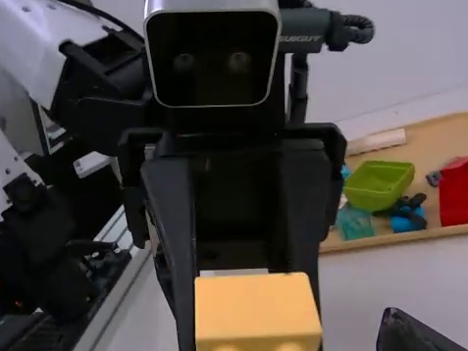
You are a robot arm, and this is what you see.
Left or right: which way must the jaws travel to line up with the light yellow block at <258, 332>?
[a] left [b] right
=> b
The light yellow block at <258, 332> — depth?
[a] 0.093 meters [b] 0.047 meters
=> a
